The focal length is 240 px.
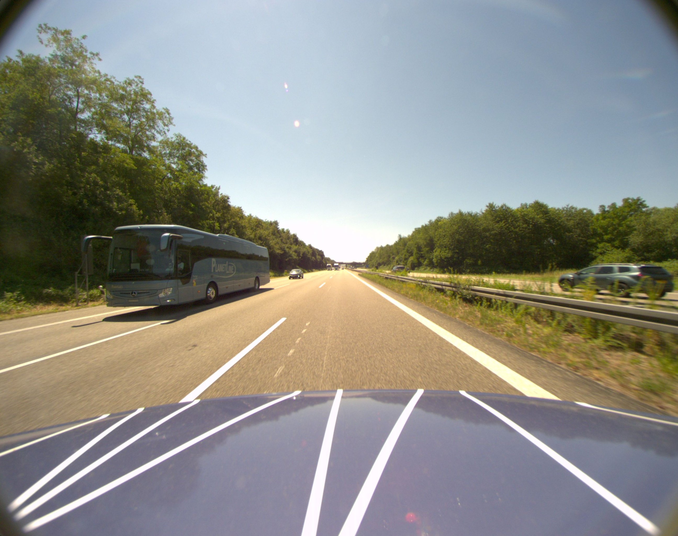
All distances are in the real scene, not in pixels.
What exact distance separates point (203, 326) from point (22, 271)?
14.5 meters

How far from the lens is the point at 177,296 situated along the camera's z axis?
897cm

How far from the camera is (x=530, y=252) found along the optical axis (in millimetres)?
58535

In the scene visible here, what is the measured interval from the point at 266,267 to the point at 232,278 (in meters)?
5.91

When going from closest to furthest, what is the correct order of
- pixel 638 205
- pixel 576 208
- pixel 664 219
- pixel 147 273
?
pixel 147 273 < pixel 664 219 < pixel 638 205 < pixel 576 208

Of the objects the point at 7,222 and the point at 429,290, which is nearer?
the point at 429,290

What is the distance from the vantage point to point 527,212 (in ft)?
190

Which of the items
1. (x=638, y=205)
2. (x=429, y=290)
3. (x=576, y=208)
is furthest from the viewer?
(x=576, y=208)

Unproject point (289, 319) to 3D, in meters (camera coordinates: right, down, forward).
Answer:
(-1.71, 1.62, 7.93)

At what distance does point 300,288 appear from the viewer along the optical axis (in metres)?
20.3

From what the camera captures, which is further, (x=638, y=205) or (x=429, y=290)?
(x=638, y=205)

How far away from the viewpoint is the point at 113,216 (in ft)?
59.9

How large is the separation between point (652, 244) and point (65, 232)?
261 ft

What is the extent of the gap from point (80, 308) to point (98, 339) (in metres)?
9.24

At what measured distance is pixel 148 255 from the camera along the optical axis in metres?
10.5

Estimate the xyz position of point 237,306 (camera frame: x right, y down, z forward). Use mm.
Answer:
(-4782, 1681, 11088)

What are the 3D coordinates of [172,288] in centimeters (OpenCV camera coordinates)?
(-624, 67, 884)

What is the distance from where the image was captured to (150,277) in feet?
28.5

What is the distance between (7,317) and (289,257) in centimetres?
6492

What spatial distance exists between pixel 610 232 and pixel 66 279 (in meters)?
83.2

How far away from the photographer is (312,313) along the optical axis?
8673 mm

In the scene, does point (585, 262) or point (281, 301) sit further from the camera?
point (585, 262)

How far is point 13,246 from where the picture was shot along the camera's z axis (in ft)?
43.3
